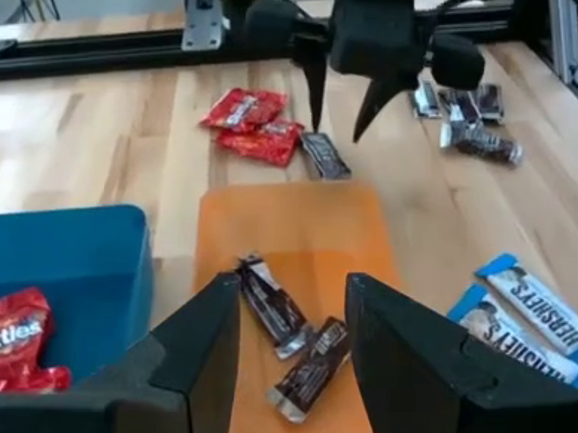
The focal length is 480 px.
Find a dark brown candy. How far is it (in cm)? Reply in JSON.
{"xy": [294, 395], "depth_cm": 29.2}
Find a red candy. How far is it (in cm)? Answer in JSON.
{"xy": [248, 107], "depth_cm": 53.4}
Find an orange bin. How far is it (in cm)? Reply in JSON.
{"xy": [310, 223], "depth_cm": 37.9}
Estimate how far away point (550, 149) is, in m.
0.466
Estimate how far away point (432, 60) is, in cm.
36.8
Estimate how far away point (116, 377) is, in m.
0.061
